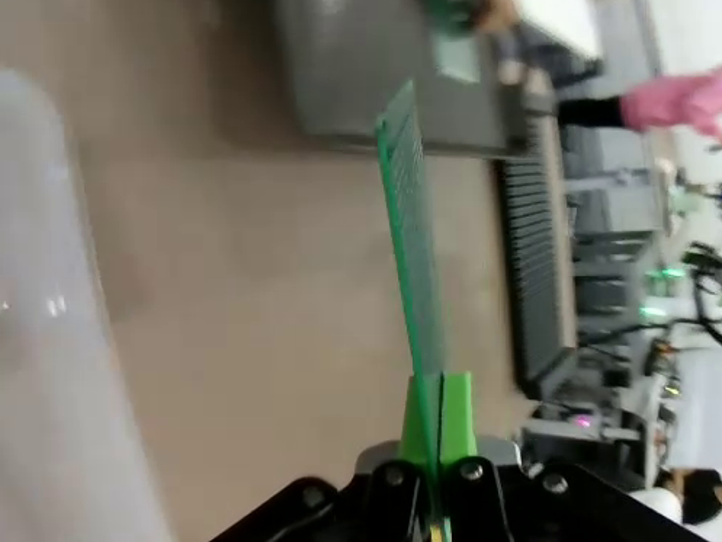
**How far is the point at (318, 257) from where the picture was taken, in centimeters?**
Approximately 47.9 centimeters

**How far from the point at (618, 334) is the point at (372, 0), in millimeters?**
Approximately 2558 millimeters

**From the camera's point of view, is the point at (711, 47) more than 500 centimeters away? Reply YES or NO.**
NO

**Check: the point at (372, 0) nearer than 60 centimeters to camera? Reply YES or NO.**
YES

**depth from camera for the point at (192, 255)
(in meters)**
Approximately 0.377 meters

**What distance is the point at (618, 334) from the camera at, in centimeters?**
Approximately 252.9 centimeters

